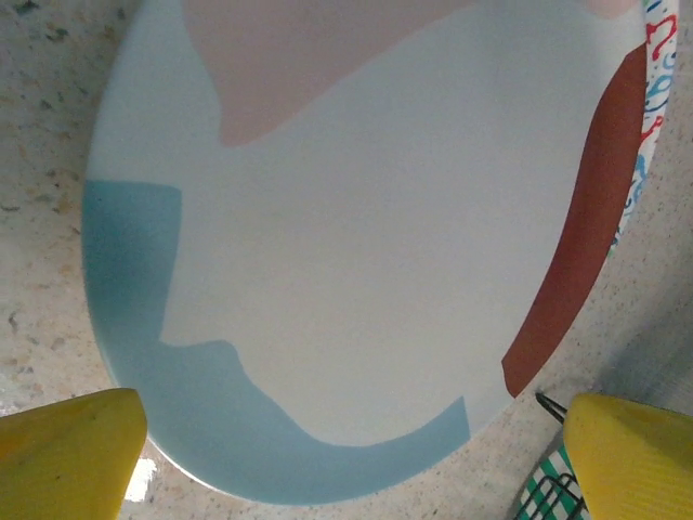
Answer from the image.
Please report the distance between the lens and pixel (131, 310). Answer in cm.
Its depth is about 11 centimeters.
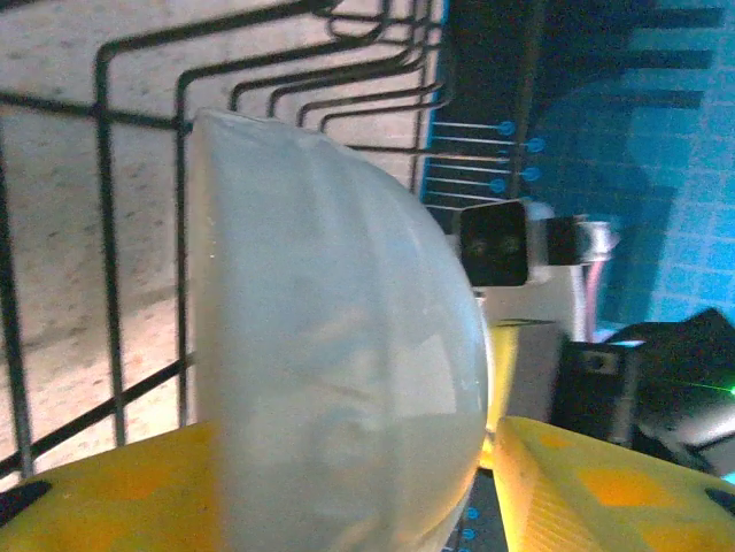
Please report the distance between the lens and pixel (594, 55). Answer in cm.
Its depth is about 53 centimeters.
